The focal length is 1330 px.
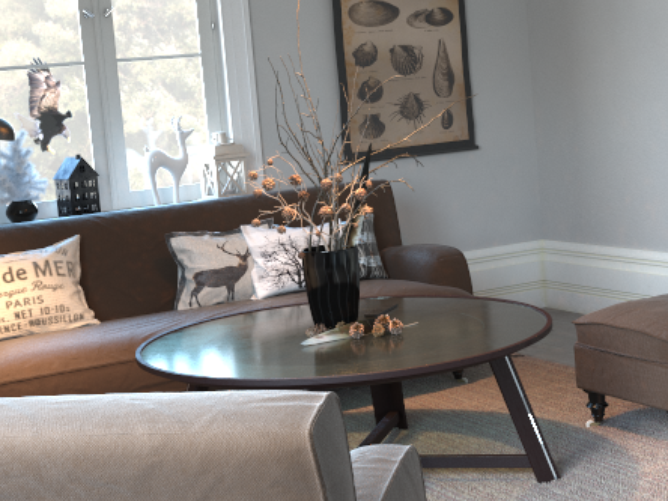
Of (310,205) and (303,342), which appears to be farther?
(310,205)

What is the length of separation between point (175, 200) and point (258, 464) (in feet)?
13.4

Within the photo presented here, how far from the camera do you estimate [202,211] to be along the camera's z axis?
18.3ft

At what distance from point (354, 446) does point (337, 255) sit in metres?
0.85

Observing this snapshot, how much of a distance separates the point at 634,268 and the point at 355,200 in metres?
2.65

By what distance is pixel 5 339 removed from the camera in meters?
4.98

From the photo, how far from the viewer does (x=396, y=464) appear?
8.26ft

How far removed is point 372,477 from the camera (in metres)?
2.46

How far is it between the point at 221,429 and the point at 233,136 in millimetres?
4348

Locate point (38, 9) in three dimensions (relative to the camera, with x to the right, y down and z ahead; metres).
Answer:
(-1.30, -1.06, 5.83)

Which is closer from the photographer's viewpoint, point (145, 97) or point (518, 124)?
point (145, 97)

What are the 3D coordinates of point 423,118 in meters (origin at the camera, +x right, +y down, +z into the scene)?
(0.45, -0.66, 6.68)

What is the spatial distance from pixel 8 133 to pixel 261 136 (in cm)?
218

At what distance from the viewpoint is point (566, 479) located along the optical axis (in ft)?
13.4

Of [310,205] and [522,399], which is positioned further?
[310,205]

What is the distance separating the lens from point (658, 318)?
14.2 ft

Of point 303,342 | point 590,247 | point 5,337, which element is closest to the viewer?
point 303,342

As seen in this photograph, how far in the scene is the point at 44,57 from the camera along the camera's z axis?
586 cm

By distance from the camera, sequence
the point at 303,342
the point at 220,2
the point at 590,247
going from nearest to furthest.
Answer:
the point at 303,342 → the point at 220,2 → the point at 590,247

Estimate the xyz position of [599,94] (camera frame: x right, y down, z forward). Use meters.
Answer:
(1.30, -0.77, 6.52)

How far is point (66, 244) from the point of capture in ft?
17.0

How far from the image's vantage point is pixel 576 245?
22.4 ft

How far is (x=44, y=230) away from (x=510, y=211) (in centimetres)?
270
